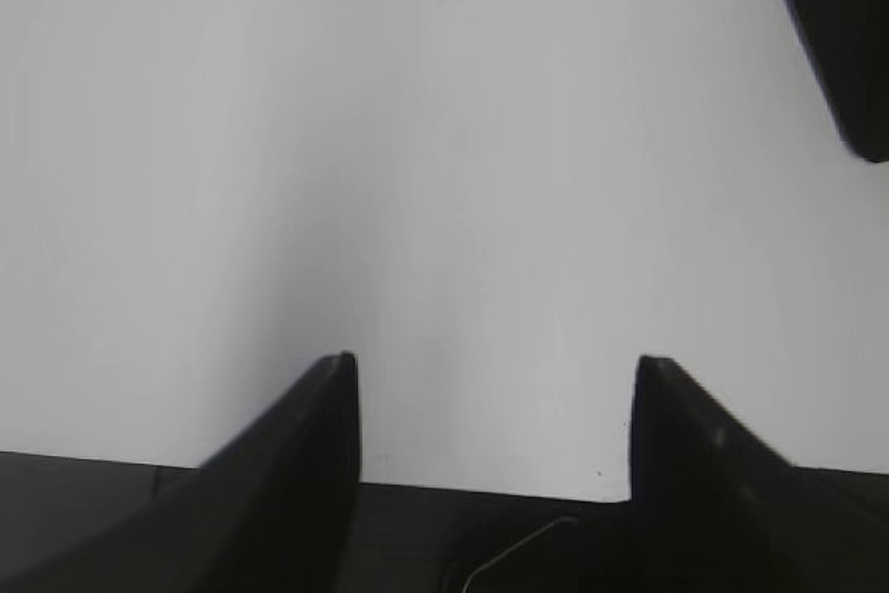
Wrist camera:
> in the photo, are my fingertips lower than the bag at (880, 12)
yes
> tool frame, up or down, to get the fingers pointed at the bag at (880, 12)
up
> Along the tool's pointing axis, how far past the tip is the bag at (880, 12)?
10.7 inches
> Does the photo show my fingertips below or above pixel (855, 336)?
below
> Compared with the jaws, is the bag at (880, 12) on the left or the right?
right
